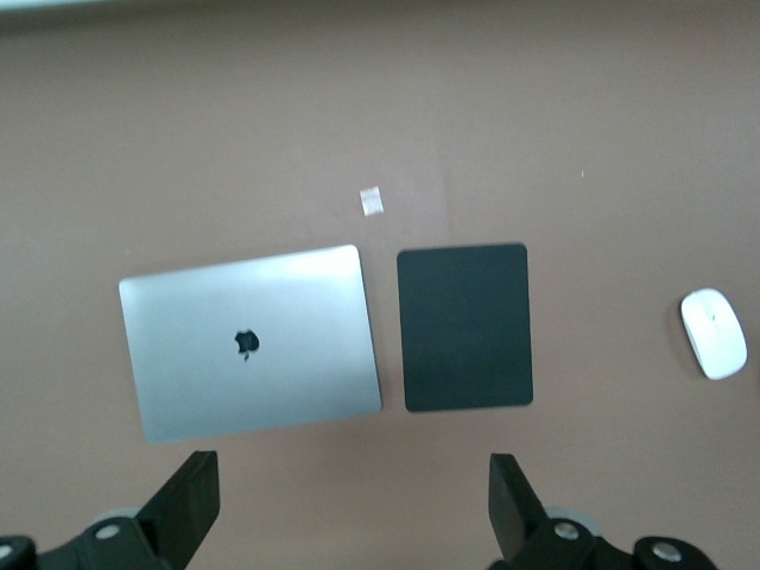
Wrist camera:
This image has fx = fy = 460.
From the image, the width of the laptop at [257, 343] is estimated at 210 millimetres.
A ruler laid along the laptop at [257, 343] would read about 303 millimetres.
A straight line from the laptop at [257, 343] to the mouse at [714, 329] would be 565 millimetres long.
